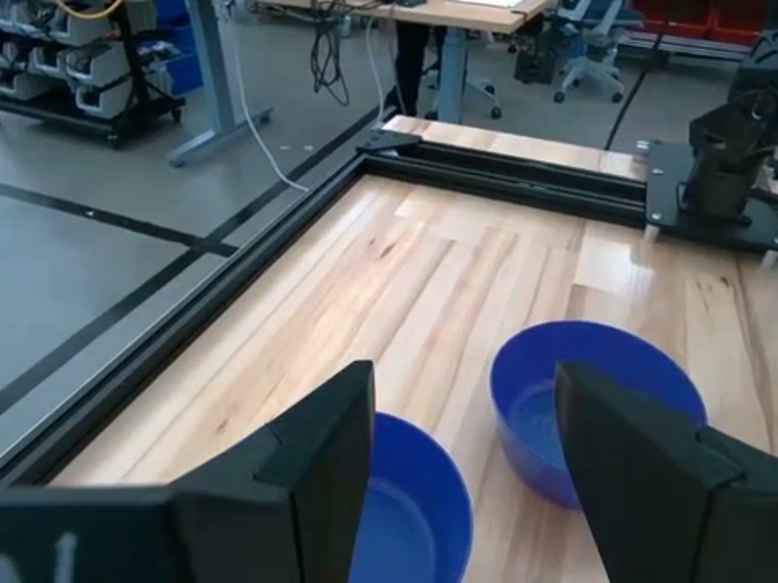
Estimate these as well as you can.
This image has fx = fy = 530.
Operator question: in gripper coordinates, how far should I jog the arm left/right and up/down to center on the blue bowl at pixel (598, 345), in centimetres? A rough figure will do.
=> Right: 10 centimetres, down: 9 centimetres
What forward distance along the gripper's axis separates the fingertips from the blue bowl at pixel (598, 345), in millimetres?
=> ~214 millimetres
